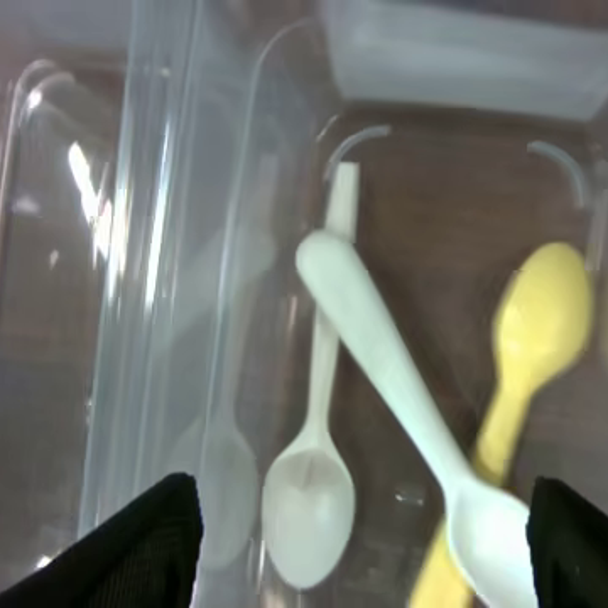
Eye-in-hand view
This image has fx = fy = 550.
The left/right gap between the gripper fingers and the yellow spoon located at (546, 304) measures 0.064 m right.
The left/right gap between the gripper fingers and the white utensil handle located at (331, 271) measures 0.012 m left.
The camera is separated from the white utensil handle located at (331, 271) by 0.199 m.
